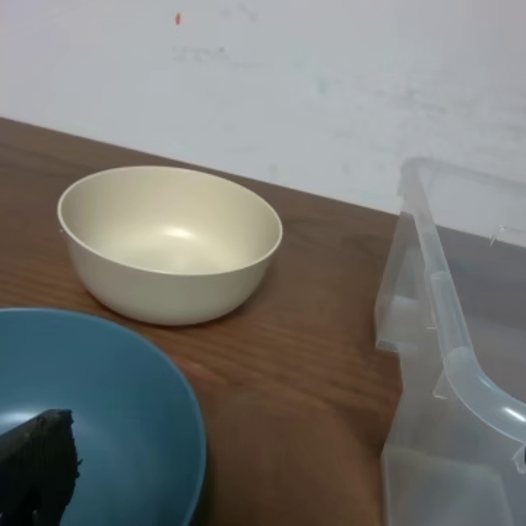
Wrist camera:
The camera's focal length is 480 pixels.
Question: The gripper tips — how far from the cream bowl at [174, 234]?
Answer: roughly 14.4 in

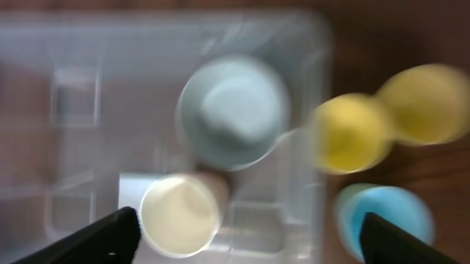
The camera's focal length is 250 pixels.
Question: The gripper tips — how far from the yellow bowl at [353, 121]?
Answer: roughly 8.5 in

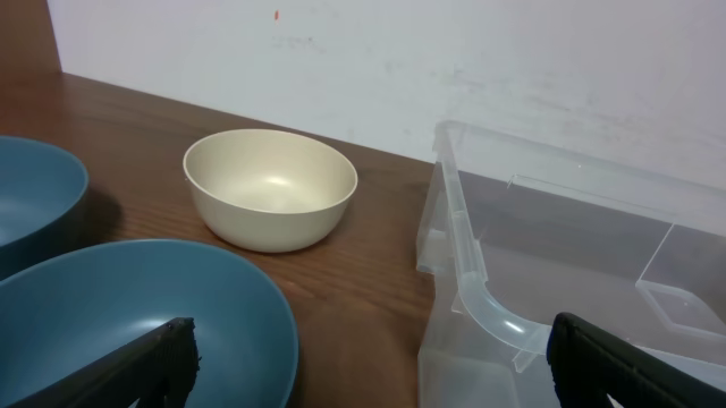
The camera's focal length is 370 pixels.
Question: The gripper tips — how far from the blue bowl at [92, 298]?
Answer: roughly 9.2 in

